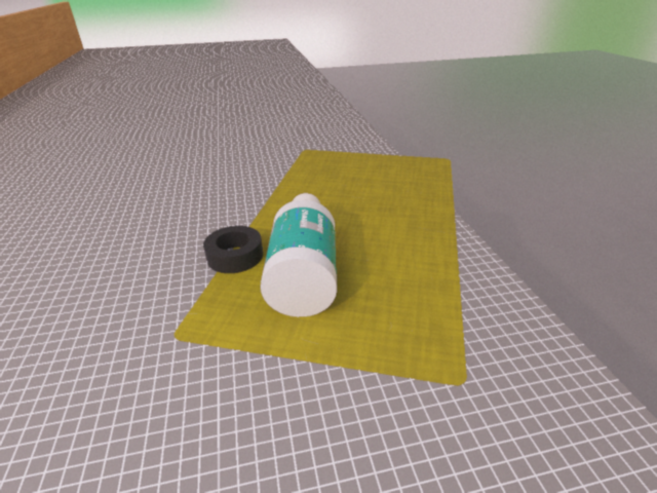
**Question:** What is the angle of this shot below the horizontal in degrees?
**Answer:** 35

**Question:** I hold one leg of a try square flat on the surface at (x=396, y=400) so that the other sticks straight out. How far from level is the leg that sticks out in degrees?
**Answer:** 90

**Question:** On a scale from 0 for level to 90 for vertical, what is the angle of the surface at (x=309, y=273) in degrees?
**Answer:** 90

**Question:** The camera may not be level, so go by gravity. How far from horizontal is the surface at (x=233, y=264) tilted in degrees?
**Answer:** 90

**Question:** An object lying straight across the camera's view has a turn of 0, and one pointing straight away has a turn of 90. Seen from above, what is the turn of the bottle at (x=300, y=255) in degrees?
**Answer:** 90

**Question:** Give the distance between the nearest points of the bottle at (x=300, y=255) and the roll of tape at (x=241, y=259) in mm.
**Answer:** 14

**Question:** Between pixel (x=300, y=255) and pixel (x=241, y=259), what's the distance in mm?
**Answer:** 92

